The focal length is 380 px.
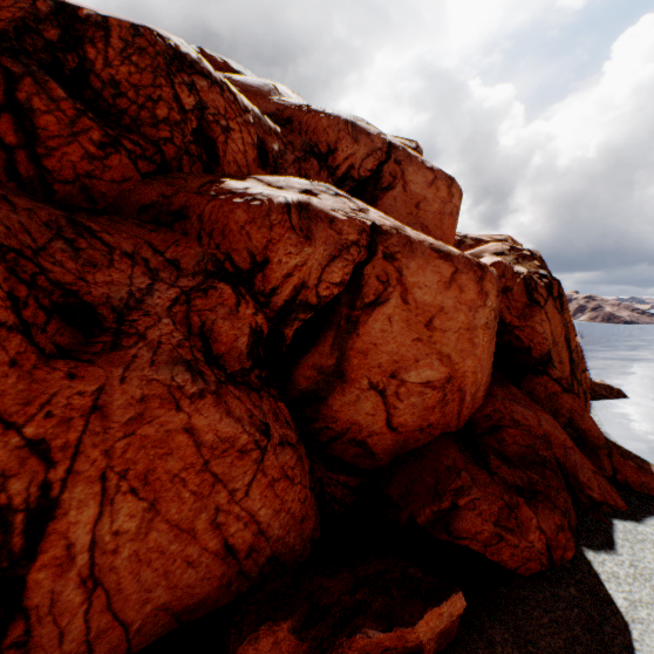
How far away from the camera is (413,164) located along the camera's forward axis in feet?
99.0

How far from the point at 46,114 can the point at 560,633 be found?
77.2 ft

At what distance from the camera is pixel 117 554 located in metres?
9.23

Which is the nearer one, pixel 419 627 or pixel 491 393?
pixel 419 627

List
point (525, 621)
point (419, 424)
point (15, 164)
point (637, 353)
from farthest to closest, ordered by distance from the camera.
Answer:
point (637, 353) → point (419, 424) → point (15, 164) → point (525, 621)

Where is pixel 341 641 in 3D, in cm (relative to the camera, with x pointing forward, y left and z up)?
(811, -34, -705)

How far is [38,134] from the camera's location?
13528 millimetres

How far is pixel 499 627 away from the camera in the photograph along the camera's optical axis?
1054 cm

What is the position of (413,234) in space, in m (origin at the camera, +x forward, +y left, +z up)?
(18.08, -4.18, 4.41)

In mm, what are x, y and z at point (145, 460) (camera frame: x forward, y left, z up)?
(9808, 4678, -3462)

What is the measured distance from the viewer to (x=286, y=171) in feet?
76.2

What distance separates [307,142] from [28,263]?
67.8 ft

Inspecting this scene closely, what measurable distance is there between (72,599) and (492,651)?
10.9 meters

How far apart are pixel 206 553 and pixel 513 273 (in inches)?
989

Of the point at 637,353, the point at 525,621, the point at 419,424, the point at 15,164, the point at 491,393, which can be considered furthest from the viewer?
the point at 637,353

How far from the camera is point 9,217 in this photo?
9.07m

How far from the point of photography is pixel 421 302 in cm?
1725

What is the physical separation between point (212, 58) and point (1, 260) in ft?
97.8

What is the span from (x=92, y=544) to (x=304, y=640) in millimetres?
5466

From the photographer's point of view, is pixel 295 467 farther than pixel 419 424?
No

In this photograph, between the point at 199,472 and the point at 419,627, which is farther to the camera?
the point at 199,472

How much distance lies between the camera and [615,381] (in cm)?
4675

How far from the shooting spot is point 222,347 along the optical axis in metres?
12.8
